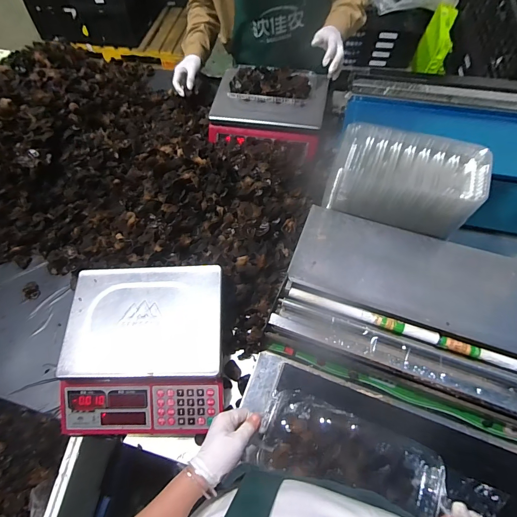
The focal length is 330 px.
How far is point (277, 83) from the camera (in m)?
0.854
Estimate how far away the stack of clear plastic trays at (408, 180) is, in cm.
60.1
